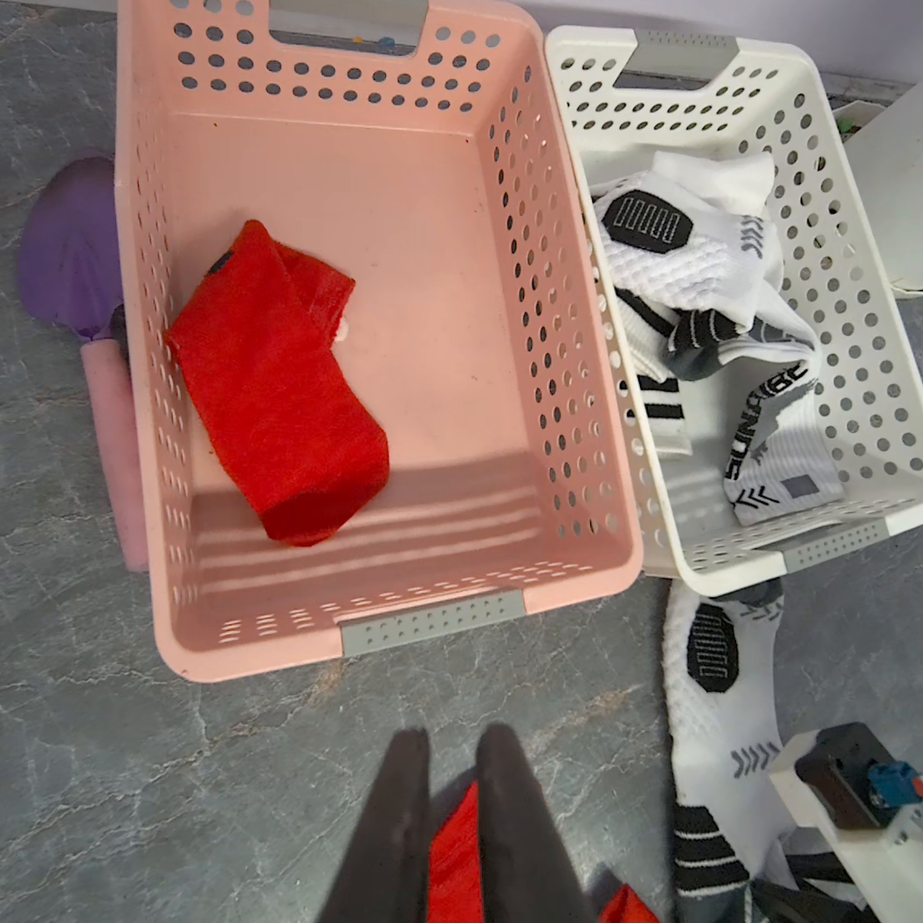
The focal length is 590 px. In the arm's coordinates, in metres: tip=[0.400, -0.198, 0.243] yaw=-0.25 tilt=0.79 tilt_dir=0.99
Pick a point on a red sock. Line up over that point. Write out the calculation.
Red sock: pixel (298, 438)
Where the gripper would land: (301, 653)
Offset right in the image ~ -0.012 m
Offset up in the image ~ 0.098 m
Image right, in the arm's axes = (cos(yaw), sin(yaw)) = (cos(-0.25), sin(-0.25)) = (0.969, -0.247)
Image up, in the arm's axes = (-sin(yaw), cos(yaw)) = (0.247, 0.969)
Move = offset right * image right + offset up * image up = -0.012 * (0.969, -0.247) + 0.098 * (0.247, 0.969) = (0.013, 0.098) m
New position = tip + move = (0.400, -0.198) + (0.013, 0.098) = (0.413, -0.100) m
Distance to move = sqrt(0.013**2 + 0.098**2) = 0.099 m
Lined up already (within 0.02 m)? 0.099 >= 0.02, so no
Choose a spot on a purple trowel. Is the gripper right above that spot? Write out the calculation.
Purple trowel: pixel (71, 242)
Where the gripper would land: (301, 653)
Offset right in the image ~ -0.125 m
Offset up in the image ~ 0.184 m
Image right, in the arm's axes = (cos(yaw), sin(yaw)) = (cos(-0.25), sin(-0.25)) = (0.969, -0.247)
Image up, in the arm's axes = (-sin(yaw), cos(yaw)) = (0.247, 0.969)
Move = offset right * image right + offset up * image up = -0.125 * (0.969, -0.247) + 0.184 * (0.247, 0.969) = (-0.076, 0.209) m
New position = tip + move = (0.400, -0.198) + (-0.076, 0.209) = (0.324, 0.011) m
Distance to move = sqrt((-0.076)**2 + 0.209**2) = 0.222 m
Lined up (within 0.02 m)? 0.222 >= 0.02, so no
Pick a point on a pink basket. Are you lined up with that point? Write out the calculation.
Pink basket: pixel (396, 161)
Where the gripper would land: (301, 653)
Offset right in the image ~ 0.040 m
Offset up in the image ~ 0.275 m
Image right, in the arm's axes = (cos(yaw), sin(yaw)) = (cos(-0.25), sin(-0.25)) = (0.969, -0.247)
Image up, in the arm's axes = (-sin(yaw), cos(yaw)) = (0.247, 0.969)
Move = offset right * image right + offset up * image up = 0.040 * (0.969, -0.247) + 0.275 * (0.247, 0.969) = (0.107, 0.257) m
New position = tip + move = (0.400, -0.198) + (0.107, 0.257) = (0.507, 0.059) m
Distance to move = sqrt(0.107**2 + 0.257**2) = 0.278 m
Lined up (within 0.02 m)? 0.278 >= 0.02, so no
